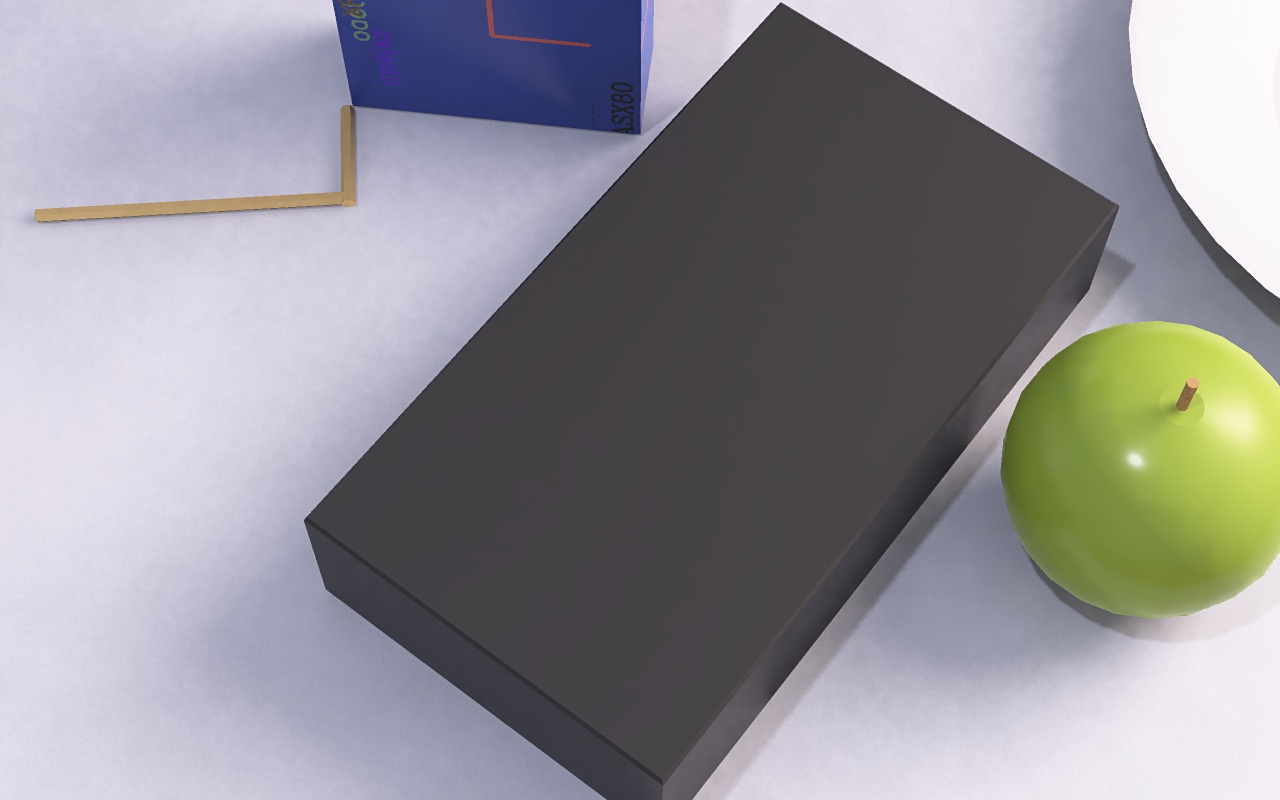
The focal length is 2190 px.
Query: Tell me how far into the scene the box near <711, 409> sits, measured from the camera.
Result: 0.475 meters
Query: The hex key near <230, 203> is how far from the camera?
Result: 0.542 meters
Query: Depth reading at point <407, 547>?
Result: 0.459 meters
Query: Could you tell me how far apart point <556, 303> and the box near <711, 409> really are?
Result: 0.043 meters
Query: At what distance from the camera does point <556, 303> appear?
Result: 0.487 meters
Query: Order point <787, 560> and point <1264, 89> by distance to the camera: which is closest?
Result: Point <787, 560>
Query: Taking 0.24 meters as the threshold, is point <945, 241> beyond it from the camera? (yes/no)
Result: Yes
